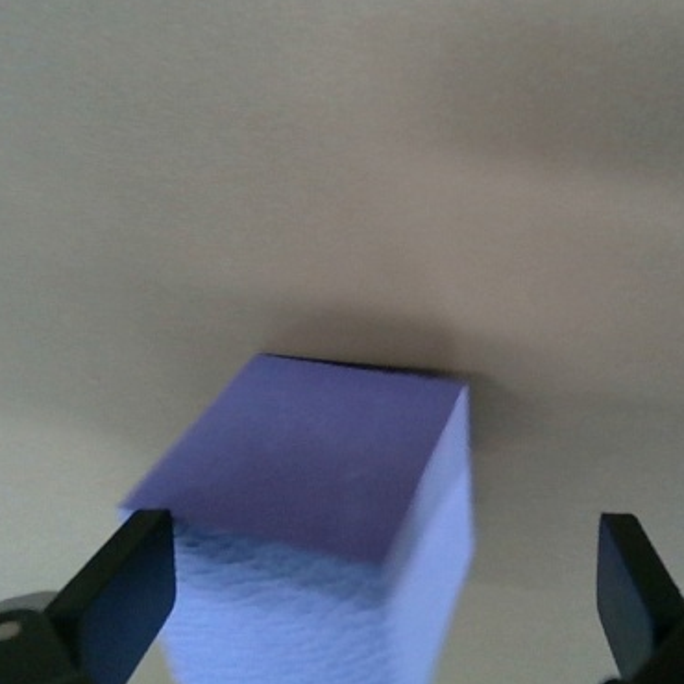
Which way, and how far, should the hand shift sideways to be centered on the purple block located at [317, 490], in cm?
Left: 1.4 cm.
